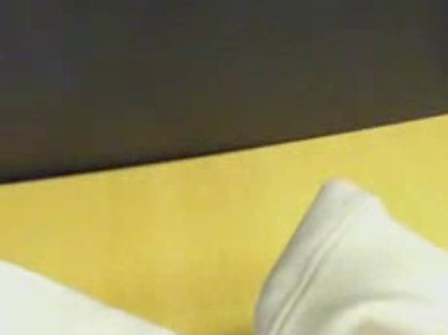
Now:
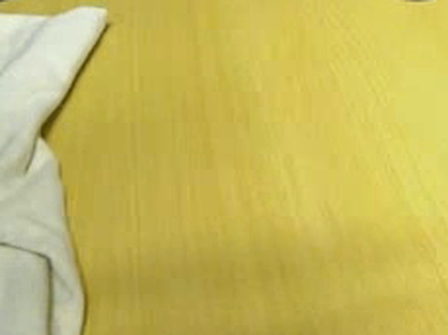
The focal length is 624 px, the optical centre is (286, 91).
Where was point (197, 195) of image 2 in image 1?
out of view
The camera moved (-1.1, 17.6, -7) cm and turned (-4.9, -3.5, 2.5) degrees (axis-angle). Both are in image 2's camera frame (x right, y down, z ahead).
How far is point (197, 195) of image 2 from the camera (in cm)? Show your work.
In image 1: out of view, so can't triangulate
Depth by eye ≈ 32.3 cm
